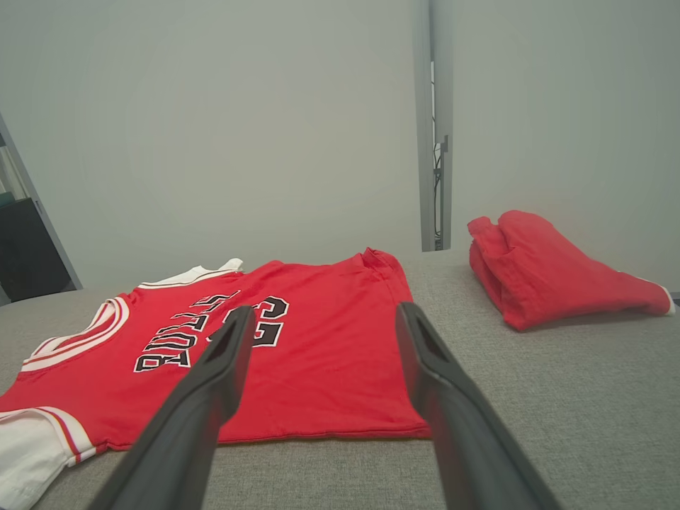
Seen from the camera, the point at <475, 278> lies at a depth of 44cm.
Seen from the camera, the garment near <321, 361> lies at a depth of 31cm.
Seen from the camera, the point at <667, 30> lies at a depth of 67cm.
